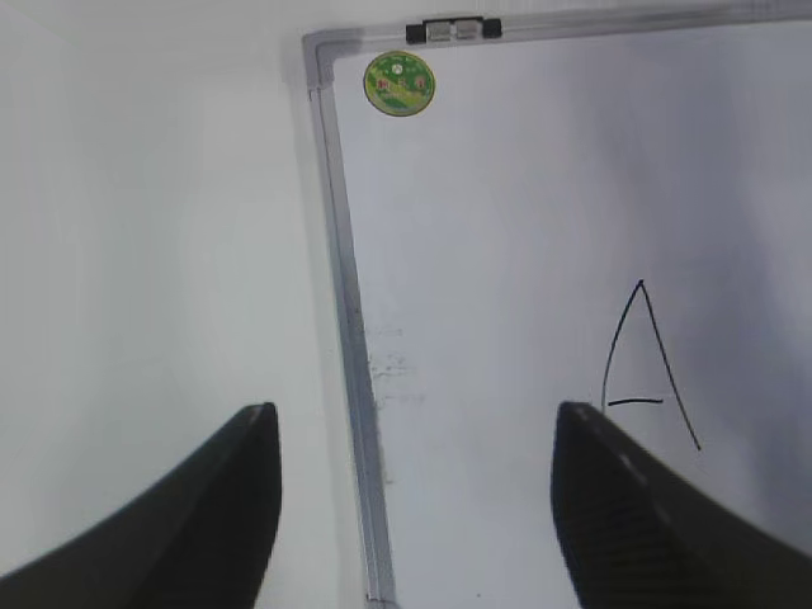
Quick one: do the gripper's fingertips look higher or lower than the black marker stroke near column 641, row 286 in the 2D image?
The gripper's fingertips are lower in the 2D image.
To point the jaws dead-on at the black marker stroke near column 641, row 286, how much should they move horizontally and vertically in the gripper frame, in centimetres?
It's 16.8 cm to the right and 9.4 cm down.
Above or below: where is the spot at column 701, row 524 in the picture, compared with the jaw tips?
In the picture, the spot at column 701, row 524 is below the jaw tips.
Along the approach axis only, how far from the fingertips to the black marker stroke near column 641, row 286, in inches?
Roughly 12.9 in ahead of the tips.
